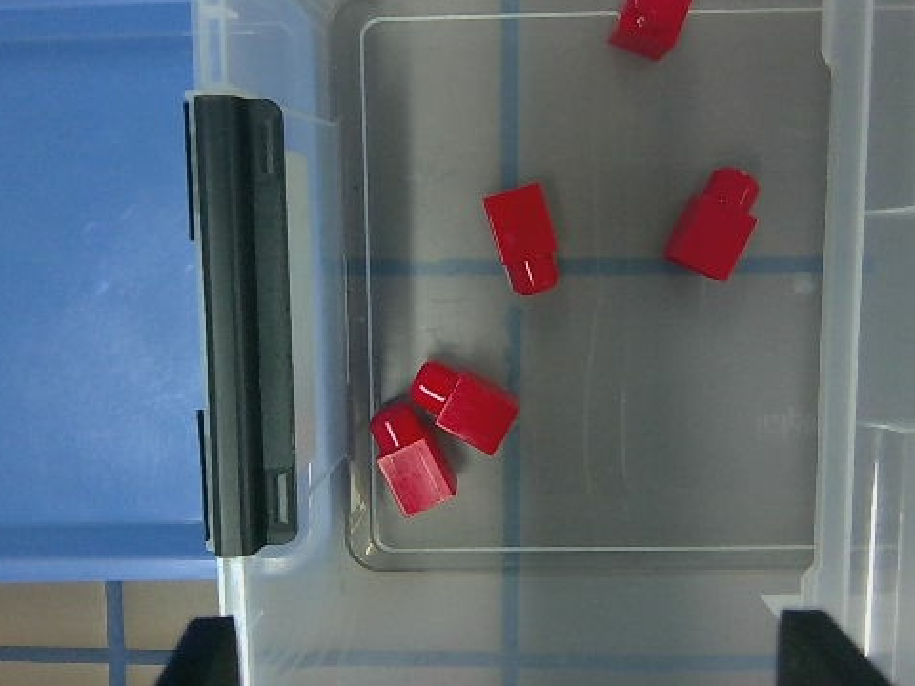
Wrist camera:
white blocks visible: False.
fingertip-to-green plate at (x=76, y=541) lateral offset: Not in frame.
